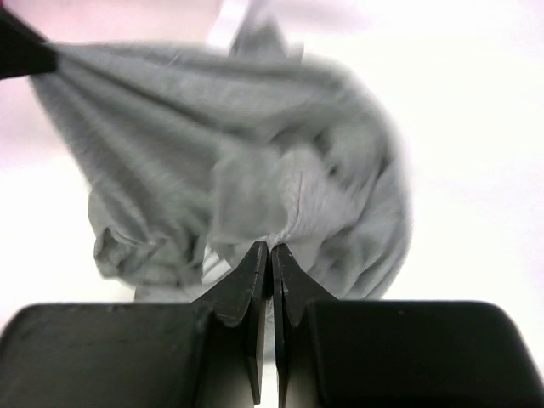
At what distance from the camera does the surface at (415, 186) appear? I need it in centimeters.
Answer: 32 cm
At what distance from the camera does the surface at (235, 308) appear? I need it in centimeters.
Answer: 8 cm
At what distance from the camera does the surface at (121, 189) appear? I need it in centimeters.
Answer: 25 cm
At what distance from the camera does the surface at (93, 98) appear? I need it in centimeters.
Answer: 22 cm
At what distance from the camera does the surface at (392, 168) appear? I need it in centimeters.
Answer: 31 cm
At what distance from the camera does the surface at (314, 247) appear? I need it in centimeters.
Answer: 26 cm
